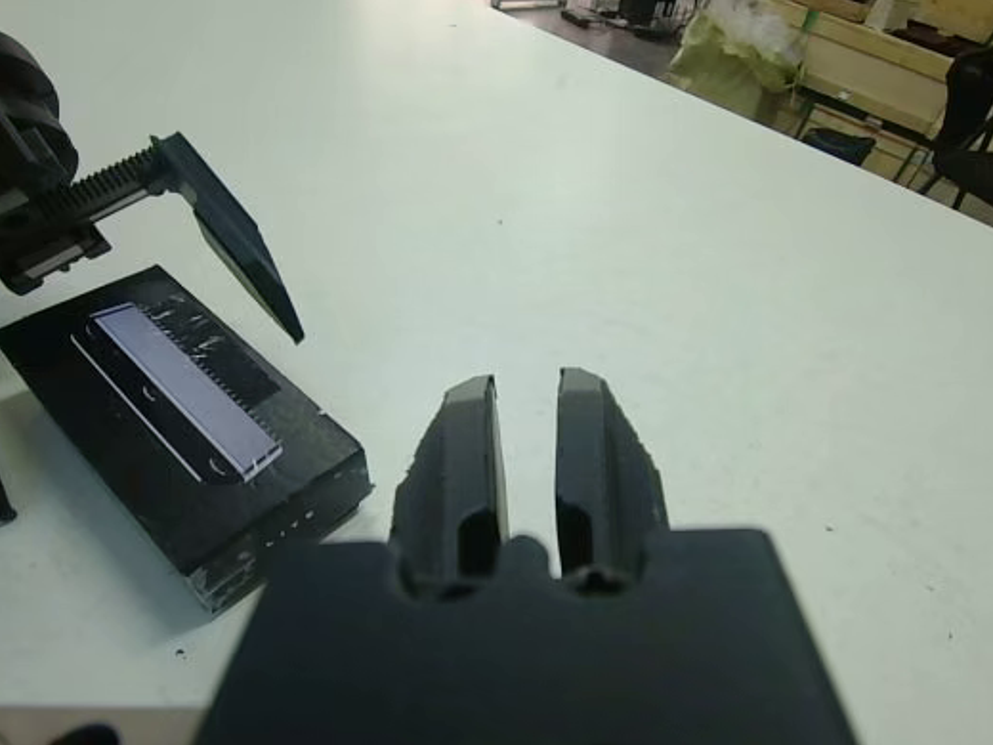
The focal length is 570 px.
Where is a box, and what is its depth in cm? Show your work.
Pixel: (222, 459)
Edges: (104, 479), (257, 355)
Size in the image = √((257 − 104)² + (479 − 355)²) = 197 px
True size ≈ 5.7 cm
Distance from the camera = focal length × true size ÷ size in the image = 570 × 5.7 ÷ 197 = 16.5 cm
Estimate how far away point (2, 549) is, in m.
0.155
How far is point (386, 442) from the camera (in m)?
0.206
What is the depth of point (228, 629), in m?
0.152
